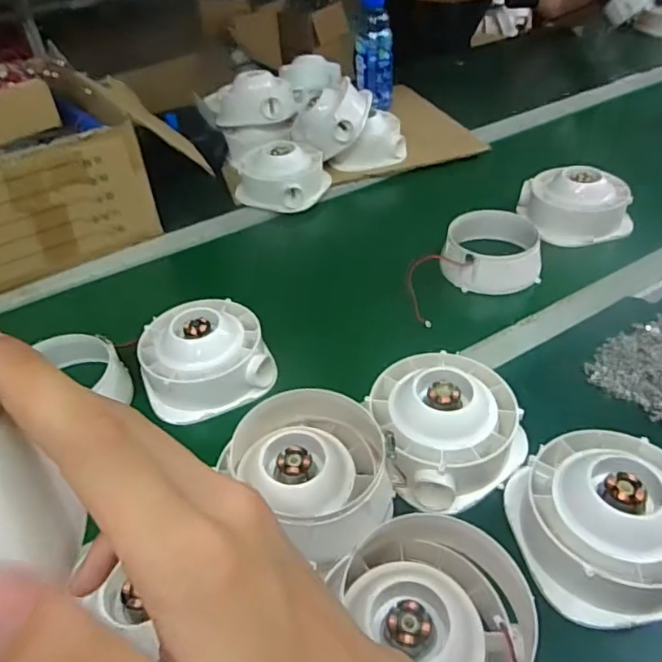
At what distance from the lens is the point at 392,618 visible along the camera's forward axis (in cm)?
35.1

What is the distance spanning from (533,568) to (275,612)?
0.344 meters

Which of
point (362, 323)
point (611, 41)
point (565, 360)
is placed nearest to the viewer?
point (565, 360)

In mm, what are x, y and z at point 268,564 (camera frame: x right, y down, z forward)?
(-17, 64, 152)

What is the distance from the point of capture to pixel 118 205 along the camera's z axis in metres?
0.770

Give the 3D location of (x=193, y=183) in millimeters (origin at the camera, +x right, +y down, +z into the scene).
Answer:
(-205, -221, 838)

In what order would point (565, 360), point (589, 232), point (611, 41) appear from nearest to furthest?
point (565, 360) → point (589, 232) → point (611, 41)

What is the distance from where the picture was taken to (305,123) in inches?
35.91

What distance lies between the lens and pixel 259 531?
15.8cm

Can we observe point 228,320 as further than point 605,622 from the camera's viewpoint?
Yes

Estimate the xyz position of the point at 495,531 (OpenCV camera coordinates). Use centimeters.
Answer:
(13.4, 16.3, 45.4)

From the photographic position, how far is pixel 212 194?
0.866 metres

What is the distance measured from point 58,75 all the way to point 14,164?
204 mm

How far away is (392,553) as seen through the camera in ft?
1.314

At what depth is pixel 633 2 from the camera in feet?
3.713

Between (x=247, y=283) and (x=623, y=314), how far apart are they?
52.6 centimetres

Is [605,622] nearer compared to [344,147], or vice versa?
[605,622]

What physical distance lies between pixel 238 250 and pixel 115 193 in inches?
7.58

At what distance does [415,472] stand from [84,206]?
56.3 cm

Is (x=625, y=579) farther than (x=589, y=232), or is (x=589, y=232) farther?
(x=589, y=232)

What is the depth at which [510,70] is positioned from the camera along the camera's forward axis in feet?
5.005

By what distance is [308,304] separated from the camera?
2.980ft

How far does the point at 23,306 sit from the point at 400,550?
596 millimetres
